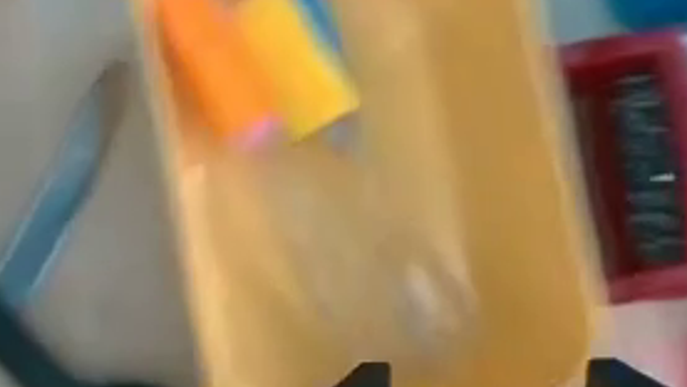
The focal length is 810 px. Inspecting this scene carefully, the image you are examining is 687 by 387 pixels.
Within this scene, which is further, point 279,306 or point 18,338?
point 279,306

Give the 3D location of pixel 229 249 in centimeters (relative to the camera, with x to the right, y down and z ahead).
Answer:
(-4.5, 2.3, 33.5)

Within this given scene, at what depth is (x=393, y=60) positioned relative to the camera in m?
0.37

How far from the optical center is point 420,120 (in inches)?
14.46

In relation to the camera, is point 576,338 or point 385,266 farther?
point 385,266

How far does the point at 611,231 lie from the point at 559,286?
78 mm

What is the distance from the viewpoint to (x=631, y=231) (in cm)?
35.7

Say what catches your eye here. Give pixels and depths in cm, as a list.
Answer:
- orange tray [368,147]: 35.9 cm

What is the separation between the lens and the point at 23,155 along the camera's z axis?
325 millimetres

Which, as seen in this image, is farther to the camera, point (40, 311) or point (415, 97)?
point (415, 97)

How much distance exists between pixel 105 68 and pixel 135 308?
9.7 centimetres

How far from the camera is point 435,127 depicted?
0.37m

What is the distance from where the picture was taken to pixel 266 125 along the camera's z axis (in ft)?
1.10

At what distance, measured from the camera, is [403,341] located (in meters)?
0.34

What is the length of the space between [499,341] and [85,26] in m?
0.21

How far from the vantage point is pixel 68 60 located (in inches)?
13.26

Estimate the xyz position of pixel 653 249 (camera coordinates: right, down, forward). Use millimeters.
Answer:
(134, 24, 336)

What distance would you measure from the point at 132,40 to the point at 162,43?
0.03 meters
